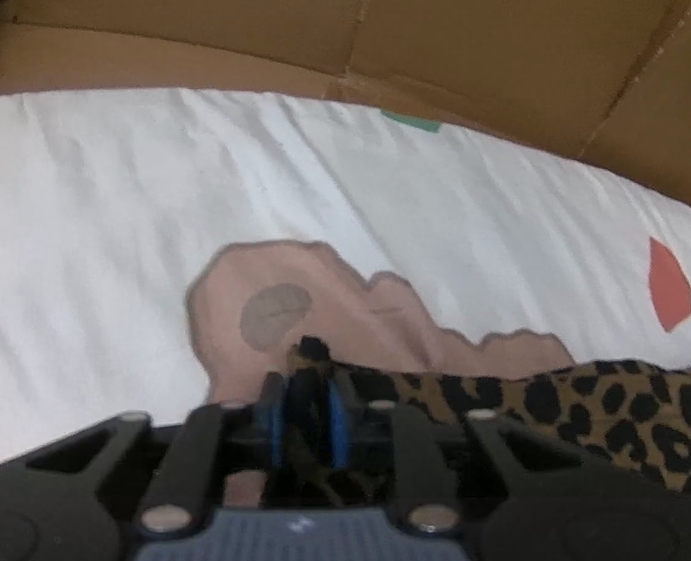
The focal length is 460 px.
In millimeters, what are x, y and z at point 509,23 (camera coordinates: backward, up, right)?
(-265, 178, 119)

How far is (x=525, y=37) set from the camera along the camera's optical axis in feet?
0.887

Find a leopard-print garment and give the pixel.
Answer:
[643,415]

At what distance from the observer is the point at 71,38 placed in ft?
0.917

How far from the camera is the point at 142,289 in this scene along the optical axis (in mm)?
165

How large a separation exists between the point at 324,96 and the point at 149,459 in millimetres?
282

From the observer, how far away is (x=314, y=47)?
30.5cm

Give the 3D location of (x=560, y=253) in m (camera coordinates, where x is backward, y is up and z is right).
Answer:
(-0.250, 0.016, 0.130)

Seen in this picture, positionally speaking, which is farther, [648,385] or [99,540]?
[648,385]

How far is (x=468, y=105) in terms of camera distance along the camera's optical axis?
1.064ft

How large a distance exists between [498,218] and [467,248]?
3.8cm

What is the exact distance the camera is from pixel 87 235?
16.8 cm

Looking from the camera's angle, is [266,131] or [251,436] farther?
[266,131]

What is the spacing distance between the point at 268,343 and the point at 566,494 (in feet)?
0.419

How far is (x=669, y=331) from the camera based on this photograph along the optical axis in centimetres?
24.6

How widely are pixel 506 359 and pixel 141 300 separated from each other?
0.160 metres

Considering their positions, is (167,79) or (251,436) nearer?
(251,436)

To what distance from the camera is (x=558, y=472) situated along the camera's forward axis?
0.068 meters

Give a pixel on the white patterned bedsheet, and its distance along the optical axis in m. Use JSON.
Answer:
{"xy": [58, 237], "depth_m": 0.163}
